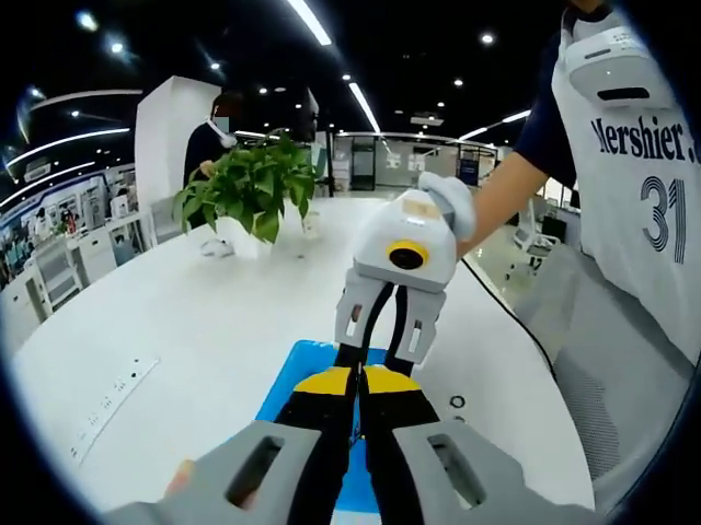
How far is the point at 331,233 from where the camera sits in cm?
83.4

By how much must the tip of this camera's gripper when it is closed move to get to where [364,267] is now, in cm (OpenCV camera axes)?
(0.5, -5.6, 6.8)

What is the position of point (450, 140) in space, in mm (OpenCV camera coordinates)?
(2480, -3130, 4873)

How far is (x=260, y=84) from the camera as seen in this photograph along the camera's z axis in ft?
9.06

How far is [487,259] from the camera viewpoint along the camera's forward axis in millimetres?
2513

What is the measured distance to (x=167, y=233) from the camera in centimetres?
173.0

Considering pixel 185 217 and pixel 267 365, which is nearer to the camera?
pixel 267 365

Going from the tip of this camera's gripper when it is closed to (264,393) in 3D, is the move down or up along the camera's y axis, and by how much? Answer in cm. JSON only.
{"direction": "down", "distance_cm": 9.4}

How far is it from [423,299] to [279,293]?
0.33 meters

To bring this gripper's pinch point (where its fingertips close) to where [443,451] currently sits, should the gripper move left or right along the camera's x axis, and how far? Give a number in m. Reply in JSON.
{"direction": "right", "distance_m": 0.021}

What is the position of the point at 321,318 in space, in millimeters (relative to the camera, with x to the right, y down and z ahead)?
(-52, 91, 371)

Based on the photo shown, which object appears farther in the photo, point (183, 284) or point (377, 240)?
point (183, 284)

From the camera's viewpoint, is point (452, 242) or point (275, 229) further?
point (275, 229)

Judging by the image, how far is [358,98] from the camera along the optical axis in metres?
3.71

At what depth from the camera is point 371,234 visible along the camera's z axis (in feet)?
0.53

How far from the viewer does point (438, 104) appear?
3747 millimetres

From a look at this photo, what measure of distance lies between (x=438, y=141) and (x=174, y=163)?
559.9 centimetres

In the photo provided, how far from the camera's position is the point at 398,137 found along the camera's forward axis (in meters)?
5.06

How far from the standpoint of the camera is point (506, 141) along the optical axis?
14.995ft

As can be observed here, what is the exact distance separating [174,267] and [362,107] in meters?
5.05

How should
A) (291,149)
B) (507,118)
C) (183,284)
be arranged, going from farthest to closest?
1. (507,118)
2. (291,149)
3. (183,284)

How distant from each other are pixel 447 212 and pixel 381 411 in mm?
146

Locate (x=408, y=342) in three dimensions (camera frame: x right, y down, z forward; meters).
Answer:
(0.043, 0.062, 0.170)

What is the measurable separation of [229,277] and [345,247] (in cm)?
34.4

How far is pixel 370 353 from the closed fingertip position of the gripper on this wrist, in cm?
12.6

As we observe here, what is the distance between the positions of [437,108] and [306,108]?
13.312 feet

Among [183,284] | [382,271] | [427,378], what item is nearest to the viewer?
[382,271]
